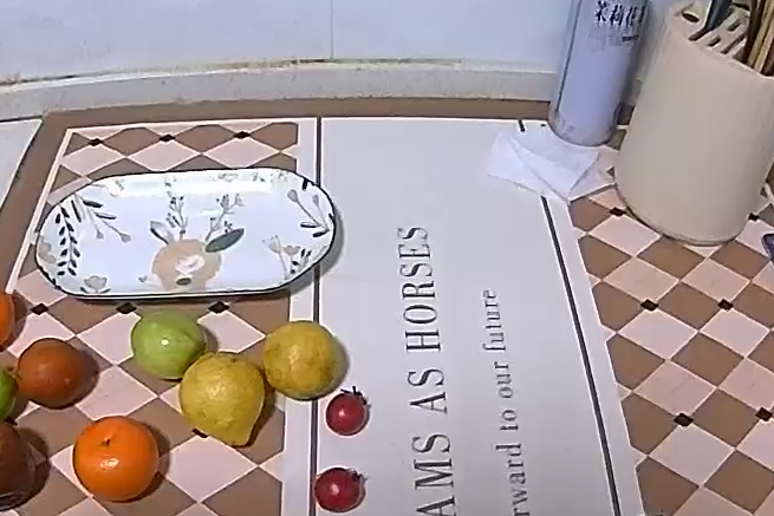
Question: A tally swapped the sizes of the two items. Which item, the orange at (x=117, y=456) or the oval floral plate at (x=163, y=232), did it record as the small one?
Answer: the oval floral plate

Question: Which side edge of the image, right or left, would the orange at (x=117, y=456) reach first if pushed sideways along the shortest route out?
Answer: left

